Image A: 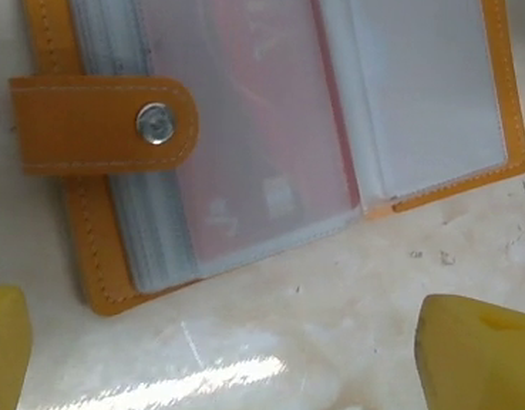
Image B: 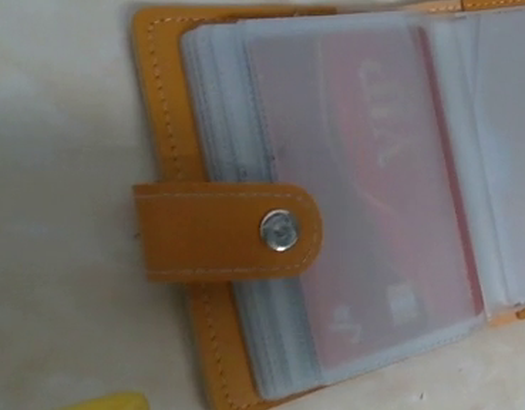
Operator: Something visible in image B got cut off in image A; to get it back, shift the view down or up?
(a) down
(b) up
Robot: (b)
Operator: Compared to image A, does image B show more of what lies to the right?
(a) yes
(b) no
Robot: (b)
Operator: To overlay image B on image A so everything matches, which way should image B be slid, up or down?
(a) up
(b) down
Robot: (a)
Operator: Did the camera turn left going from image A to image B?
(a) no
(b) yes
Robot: (b)
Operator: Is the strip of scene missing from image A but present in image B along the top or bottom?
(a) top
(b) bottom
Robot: (a)
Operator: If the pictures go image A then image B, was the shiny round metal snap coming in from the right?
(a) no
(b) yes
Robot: (a)
